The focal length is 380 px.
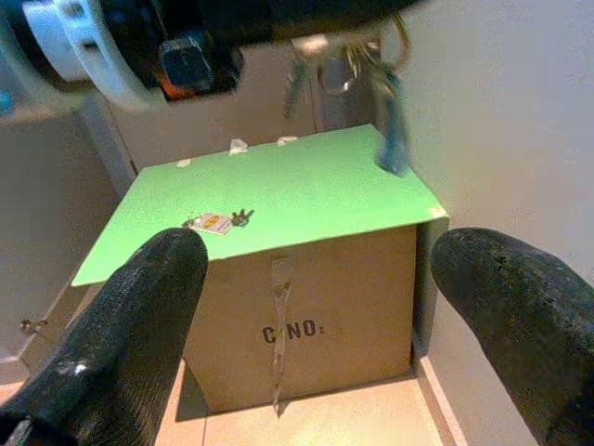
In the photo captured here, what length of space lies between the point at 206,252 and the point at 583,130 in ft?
1.042

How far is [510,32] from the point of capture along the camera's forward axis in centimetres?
35.8

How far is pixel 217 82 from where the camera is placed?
14.0 cm

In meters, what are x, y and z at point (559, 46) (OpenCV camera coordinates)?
(0.214, -0.139, 0.298)

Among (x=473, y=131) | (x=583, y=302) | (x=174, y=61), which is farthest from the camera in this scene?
(x=473, y=131)

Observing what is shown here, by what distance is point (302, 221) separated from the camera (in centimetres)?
66.2

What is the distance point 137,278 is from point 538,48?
383mm

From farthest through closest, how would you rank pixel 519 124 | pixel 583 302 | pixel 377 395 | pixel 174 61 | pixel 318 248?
1. pixel 377 395
2. pixel 318 248
3. pixel 519 124
4. pixel 174 61
5. pixel 583 302

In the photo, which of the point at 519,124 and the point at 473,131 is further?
the point at 473,131

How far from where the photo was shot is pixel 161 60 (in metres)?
0.128

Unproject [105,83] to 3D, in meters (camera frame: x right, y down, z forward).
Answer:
(-0.069, -0.049, 0.134)

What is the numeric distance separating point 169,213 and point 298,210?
0.927 ft

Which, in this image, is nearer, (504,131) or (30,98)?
(30,98)

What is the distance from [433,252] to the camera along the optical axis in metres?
0.102

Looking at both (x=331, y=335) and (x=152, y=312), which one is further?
(x=331, y=335)

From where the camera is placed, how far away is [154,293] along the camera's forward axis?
2.85 inches

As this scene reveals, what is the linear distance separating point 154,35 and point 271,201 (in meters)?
0.620

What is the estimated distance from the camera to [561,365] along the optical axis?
63 mm

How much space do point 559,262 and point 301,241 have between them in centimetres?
54.7

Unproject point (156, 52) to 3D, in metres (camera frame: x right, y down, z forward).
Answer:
(-0.048, -0.057, 0.127)

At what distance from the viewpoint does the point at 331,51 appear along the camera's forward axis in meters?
0.144

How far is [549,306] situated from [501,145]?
39.9cm

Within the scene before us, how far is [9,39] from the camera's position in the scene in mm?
132
